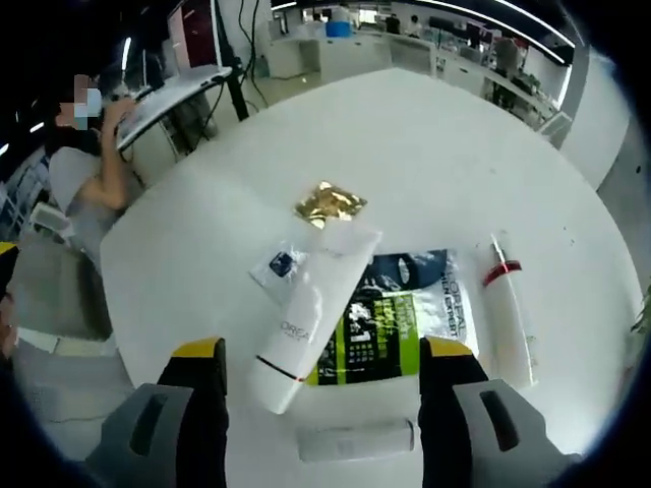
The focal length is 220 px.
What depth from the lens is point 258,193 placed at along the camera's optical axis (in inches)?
10.64

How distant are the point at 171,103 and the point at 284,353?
43.4 centimetres

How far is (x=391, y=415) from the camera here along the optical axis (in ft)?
0.430

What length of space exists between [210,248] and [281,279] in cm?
10.1

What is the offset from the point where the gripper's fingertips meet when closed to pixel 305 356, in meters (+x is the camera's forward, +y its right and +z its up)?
(0.016, -0.023, -0.026)

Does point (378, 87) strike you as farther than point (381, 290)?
Yes

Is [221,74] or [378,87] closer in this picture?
[221,74]

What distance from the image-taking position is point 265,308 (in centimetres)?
19.1

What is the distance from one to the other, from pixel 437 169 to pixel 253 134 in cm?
33.1

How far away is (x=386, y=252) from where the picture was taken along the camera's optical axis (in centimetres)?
21.1

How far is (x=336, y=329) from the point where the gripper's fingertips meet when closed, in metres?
0.050

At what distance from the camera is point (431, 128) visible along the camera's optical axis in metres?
0.342

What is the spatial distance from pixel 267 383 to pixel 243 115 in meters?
0.660

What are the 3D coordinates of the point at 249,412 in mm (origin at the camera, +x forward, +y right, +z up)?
(139, -63, -146)

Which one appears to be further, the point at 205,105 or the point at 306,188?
the point at 205,105

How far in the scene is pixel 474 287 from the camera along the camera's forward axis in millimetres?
181

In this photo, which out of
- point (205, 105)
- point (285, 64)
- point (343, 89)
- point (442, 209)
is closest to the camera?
point (442, 209)

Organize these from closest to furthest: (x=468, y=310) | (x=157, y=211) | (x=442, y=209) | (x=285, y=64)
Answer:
(x=468, y=310) → (x=442, y=209) → (x=157, y=211) → (x=285, y=64)

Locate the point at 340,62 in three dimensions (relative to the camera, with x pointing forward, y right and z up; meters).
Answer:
(1.852, 0.220, 2.153)

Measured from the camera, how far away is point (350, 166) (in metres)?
0.285

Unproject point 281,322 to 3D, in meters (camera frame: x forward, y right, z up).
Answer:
(0.162, -0.032, -0.061)

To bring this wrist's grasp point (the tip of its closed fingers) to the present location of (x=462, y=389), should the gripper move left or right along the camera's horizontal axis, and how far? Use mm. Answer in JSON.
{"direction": "right", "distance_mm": 41}

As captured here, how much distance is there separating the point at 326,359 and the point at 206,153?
40.1 cm

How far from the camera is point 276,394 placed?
12.9 centimetres

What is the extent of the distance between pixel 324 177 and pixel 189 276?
0.209 m

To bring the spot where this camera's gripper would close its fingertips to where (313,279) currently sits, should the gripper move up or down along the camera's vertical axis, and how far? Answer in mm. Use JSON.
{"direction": "up", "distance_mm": 27}

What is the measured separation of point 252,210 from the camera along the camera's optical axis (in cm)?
25.5
